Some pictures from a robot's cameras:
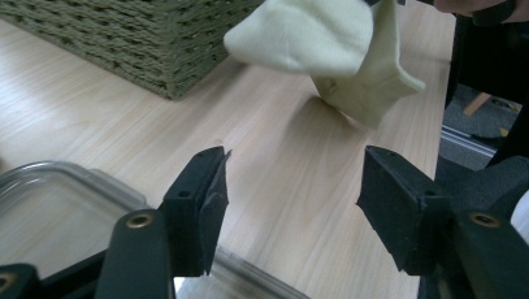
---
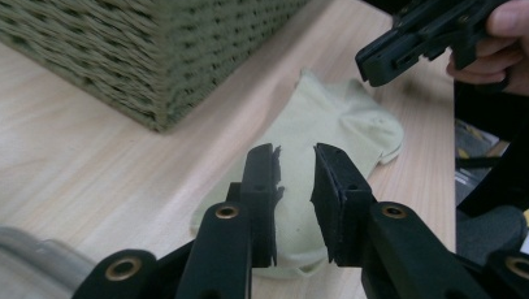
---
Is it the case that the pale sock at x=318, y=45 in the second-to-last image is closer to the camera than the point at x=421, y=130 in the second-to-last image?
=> Yes
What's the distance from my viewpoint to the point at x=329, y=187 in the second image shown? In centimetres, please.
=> 8.4
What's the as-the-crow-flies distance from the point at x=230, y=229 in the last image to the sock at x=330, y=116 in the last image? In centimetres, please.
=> 17.7
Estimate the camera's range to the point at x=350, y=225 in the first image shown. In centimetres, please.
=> 17.5
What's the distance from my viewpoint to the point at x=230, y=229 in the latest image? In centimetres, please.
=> 6.5
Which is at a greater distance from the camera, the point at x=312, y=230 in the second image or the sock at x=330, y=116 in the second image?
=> sock at x=330, y=116 in the second image
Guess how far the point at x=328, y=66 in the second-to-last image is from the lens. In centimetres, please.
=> 12.6
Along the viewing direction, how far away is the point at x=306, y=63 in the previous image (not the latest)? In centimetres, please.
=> 12.6
